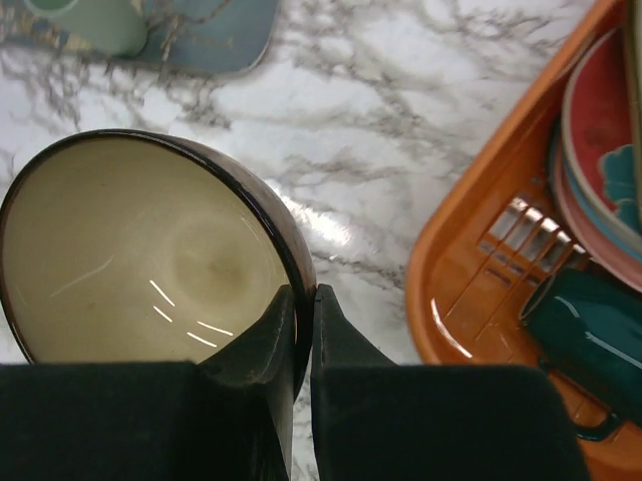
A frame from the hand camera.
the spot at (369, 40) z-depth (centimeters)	42.6
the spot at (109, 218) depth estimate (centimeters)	17.5
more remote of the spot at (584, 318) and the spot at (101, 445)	spot at (584, 318)
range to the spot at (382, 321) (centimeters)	38.4
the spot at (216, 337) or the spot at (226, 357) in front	spot at (226, 357)
